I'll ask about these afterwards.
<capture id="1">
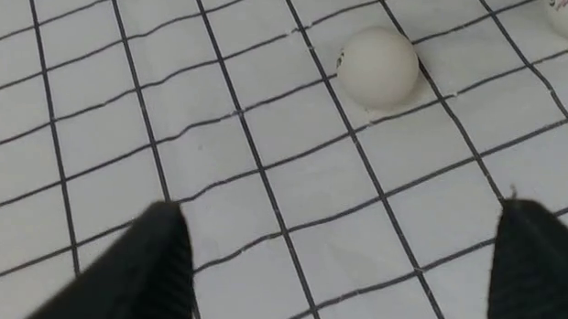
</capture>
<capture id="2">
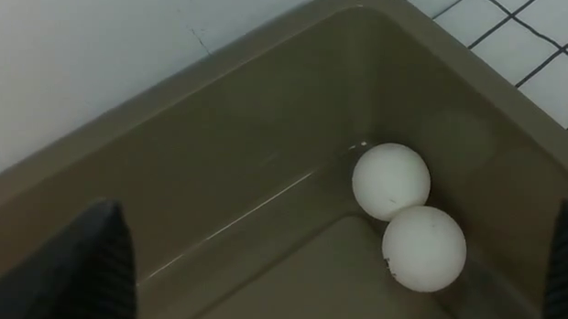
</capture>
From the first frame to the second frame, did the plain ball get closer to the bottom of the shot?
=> Yes
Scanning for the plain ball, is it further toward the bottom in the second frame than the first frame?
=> Yes
